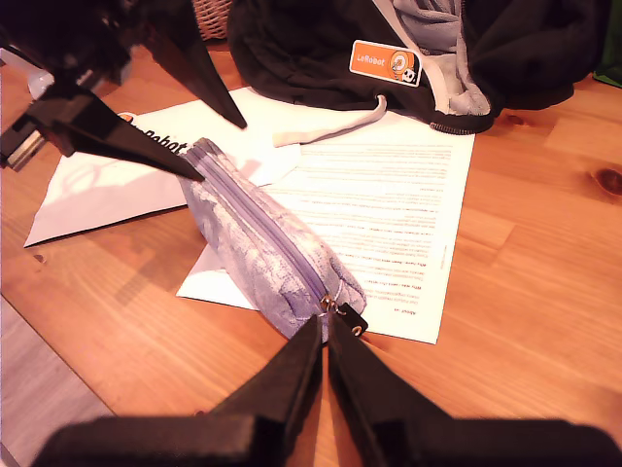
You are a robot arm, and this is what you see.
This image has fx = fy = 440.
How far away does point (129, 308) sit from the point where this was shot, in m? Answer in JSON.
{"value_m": 0.359}
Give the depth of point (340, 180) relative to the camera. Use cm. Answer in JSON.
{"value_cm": 40.4}
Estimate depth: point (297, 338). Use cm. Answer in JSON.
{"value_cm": 11.2}
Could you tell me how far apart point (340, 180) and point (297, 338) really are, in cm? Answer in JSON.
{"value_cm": 30.3}
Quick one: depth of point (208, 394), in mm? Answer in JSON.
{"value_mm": 292}
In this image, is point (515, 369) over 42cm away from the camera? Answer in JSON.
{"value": false}
